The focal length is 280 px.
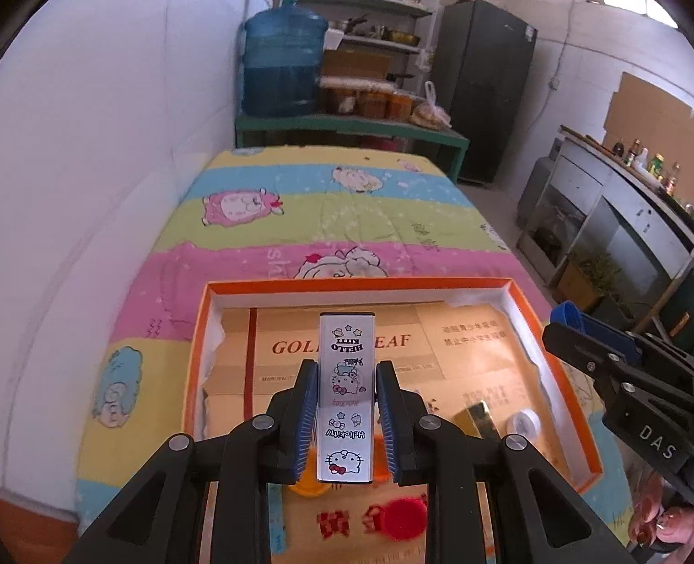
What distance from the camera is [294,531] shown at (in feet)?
0.387

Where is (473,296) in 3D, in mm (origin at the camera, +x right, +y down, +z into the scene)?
(130, 14, 271)

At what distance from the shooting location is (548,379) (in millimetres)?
205

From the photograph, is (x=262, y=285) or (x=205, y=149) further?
(x=205, y=149)

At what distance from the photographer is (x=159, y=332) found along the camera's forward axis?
20.5 centimetres

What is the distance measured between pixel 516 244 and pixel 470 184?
2.604 feet

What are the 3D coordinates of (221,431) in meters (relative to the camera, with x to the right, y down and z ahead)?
(-0.083, 0.096, 0.153)

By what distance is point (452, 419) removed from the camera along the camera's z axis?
0.594 feet

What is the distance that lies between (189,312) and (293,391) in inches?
7.11

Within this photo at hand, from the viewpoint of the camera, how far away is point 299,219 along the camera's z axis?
1.156 feet

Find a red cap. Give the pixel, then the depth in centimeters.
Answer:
(404, 517), 12.5 centimeters

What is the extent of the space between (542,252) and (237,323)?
149.5 centimetres

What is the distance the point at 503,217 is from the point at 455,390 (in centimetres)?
183.0

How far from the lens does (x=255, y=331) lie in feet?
0.726

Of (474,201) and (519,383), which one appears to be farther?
(474,201)

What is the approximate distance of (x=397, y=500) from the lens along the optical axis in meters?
0.131

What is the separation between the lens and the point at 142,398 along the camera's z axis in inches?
6.30

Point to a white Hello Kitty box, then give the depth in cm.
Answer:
(347, 380), 11.4 cm

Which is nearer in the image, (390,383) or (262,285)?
(390,383)

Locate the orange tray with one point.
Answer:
(583, 421)
